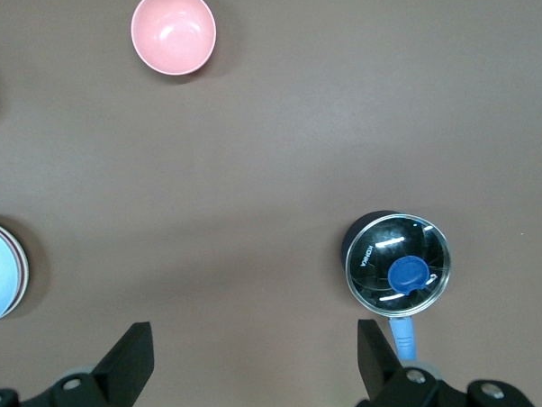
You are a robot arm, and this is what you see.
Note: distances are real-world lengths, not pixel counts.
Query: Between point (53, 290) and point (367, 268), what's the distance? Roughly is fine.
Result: Between point (53, 290) and point (367, 268), the distance is 0.59 metres.
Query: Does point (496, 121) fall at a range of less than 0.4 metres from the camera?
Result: nope
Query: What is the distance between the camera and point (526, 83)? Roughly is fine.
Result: Measured from the camera, point (526, 83) is 0.60 metres away.
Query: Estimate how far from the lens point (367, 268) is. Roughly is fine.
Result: The distance between the lens and point (367, 268) is 0.56 metres.
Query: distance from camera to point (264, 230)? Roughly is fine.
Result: The image puts point (264, 230) at a depth of 0.65 metres.
